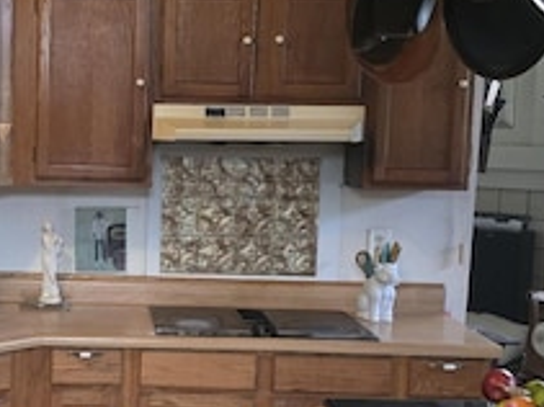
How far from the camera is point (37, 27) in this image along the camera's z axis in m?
3.47

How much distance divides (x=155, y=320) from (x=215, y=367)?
0.36 meters

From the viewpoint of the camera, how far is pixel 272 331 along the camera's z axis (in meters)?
3.52

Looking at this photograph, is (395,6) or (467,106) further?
(467,106)

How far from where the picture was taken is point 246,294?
3.95 m

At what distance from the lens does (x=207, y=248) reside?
3965 millimetres

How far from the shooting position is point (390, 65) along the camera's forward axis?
2440 millimetres

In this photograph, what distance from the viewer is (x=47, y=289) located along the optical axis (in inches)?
145

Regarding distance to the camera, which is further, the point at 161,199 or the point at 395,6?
the point at 161,199

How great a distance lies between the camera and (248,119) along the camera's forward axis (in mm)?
3522

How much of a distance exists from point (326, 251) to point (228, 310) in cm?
49

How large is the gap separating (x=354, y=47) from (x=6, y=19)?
61.5 inches

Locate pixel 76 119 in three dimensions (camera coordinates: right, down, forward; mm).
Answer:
(-729, -316, 3528)

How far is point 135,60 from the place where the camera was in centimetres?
355

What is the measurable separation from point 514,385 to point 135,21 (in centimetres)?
199

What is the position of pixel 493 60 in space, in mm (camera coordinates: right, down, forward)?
(468, -310, 2252)

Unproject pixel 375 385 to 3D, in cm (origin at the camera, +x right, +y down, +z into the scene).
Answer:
(34, 63, 344)

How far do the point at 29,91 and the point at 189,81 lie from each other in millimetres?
595

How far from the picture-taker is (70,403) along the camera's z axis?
3.30 metres

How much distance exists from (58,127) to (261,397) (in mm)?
1234
